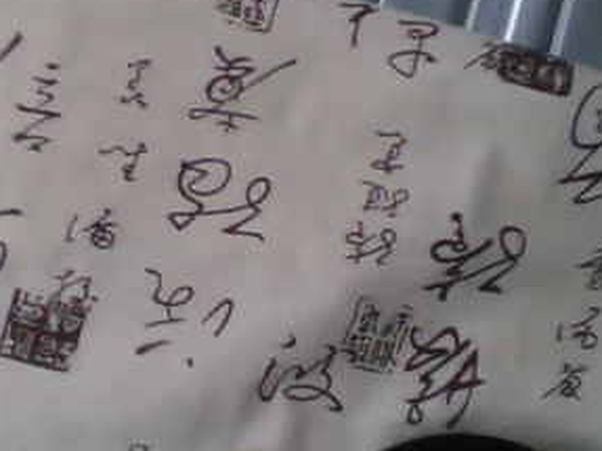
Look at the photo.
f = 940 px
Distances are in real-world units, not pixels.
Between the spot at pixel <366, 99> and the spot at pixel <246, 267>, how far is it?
around 8.5 cm
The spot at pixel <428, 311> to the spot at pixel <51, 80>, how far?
around 18.4 cm
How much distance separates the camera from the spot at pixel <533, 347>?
around 40.4 cm
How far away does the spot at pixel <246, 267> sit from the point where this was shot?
around 38.9 cm
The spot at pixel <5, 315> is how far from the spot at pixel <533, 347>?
around 21.9 cm
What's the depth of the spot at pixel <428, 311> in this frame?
around 39.9 cm
